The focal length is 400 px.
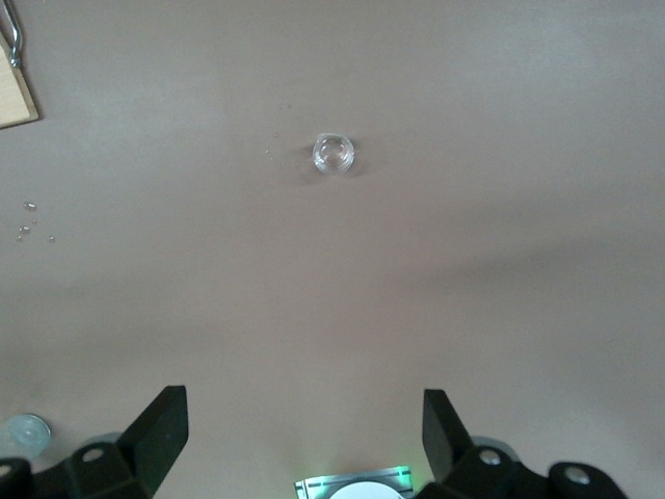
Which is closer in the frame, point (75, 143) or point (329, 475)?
point (75, 143)

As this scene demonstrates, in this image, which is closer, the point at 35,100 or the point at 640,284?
the point at 35,100

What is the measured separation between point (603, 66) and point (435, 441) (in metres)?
0.569

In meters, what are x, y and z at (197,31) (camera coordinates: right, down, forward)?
(-0.169, -0.270, 0.490)

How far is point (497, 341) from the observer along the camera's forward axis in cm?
60.7

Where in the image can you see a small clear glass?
[334,155]

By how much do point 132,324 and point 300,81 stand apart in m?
0.423

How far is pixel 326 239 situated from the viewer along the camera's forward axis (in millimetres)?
562

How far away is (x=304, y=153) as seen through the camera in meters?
0.530

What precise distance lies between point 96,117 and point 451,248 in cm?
50.6

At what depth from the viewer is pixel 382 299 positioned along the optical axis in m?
0.587

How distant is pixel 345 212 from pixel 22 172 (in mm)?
436

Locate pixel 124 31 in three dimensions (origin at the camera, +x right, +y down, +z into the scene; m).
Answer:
(-0.259, -0.270, 0.490)

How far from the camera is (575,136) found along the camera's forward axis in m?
0.528

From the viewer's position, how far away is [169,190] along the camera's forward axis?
542 mm

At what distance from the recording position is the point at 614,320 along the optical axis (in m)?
0.600

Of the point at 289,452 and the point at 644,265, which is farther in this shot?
the point at 289,452

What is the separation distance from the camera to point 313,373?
2.028ft
